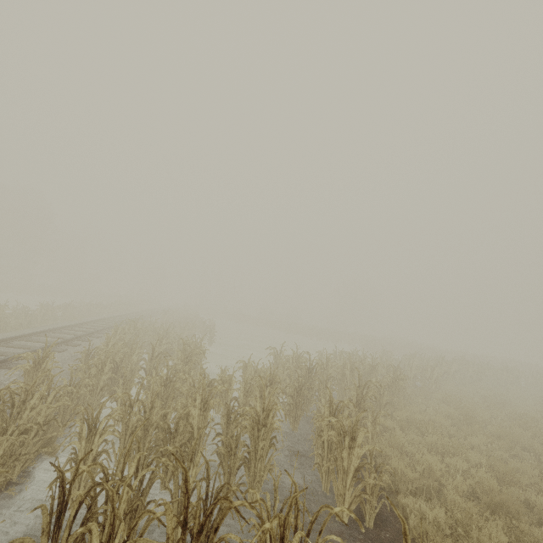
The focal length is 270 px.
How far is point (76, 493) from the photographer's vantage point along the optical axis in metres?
2.73

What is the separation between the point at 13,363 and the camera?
7.82 m

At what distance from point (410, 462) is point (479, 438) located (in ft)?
11.4

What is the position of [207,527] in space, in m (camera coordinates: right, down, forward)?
(-0.75, 3.00, 3.18)

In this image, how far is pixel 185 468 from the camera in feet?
7.78

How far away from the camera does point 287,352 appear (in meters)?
24.6

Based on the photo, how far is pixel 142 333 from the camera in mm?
12852

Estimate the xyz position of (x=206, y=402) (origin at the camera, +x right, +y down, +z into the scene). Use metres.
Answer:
(-1.35, 2.72, 5.63)

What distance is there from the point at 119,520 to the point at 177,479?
46.6 inches

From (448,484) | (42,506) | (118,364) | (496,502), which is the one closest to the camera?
(42,506)

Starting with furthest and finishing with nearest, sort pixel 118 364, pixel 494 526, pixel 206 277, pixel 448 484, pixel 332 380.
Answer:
pixel 206 277, pixel 332 380, pixel 118 364, pixel 448 484, pixel 494 526

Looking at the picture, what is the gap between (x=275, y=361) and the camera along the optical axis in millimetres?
12672

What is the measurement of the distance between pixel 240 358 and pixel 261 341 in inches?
454

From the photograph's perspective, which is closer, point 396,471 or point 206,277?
point 396,471

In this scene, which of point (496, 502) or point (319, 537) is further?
point (496, 502)

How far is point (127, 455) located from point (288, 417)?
6.20m

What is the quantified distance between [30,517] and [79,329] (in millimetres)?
12595

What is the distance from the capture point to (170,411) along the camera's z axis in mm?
5660

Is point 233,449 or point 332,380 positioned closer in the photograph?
point 233,449

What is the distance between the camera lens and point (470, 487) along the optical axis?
18.3 ft

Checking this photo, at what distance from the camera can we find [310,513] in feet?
16.0
